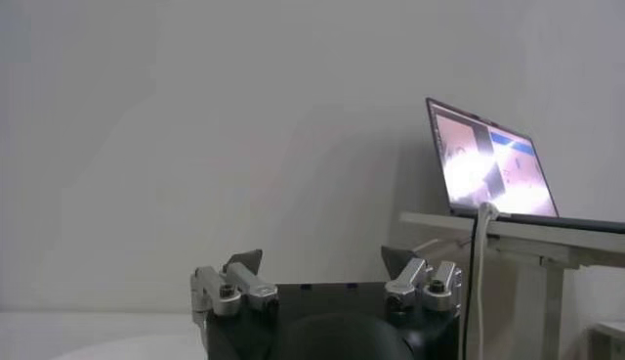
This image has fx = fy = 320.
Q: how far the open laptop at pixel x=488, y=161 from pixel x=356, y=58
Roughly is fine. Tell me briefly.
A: Approximately 367 millimetres.
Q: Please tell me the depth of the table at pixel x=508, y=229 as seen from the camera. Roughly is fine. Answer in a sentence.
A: It's 411 millimetres away.
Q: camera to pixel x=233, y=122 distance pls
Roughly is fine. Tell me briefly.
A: Depth: 590 millimetres.
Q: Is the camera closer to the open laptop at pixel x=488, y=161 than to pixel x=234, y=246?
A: No.
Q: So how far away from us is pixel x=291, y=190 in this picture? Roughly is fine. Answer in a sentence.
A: That's 630 millimetres.
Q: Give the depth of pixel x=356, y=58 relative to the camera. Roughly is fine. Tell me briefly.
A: About 692 millimetres from the camera.
